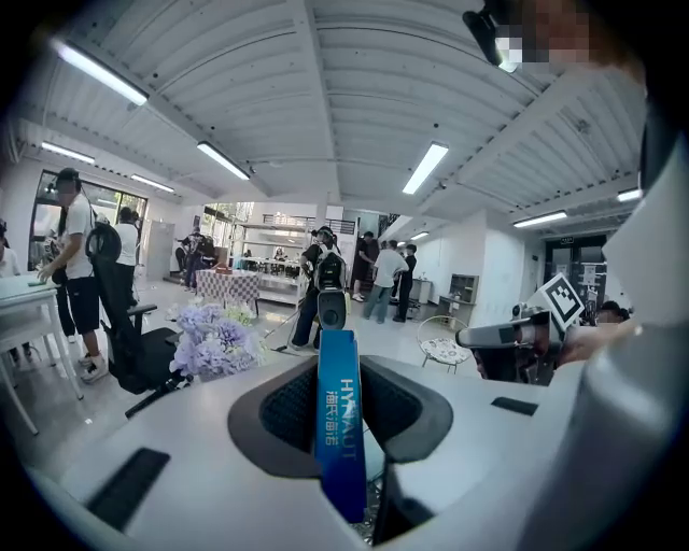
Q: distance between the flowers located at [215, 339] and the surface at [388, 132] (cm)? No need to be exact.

253

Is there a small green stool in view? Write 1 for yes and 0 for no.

0

